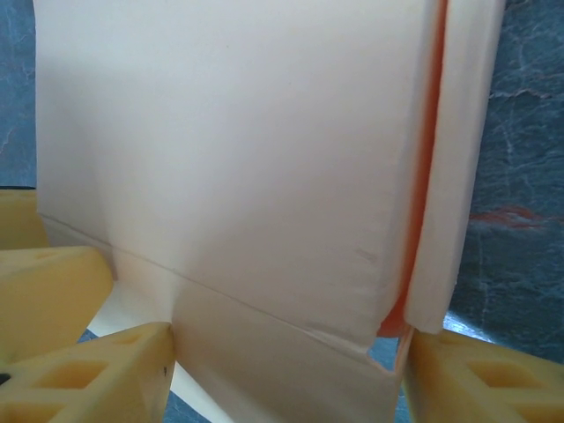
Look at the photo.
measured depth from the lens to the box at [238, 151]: 7.9 centimetres
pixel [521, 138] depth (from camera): 8.7 centimetres
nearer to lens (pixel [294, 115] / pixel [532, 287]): Pixel [294, 115]
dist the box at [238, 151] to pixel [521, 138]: 7.1 centimetres
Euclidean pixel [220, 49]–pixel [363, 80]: 3.6 centimetres
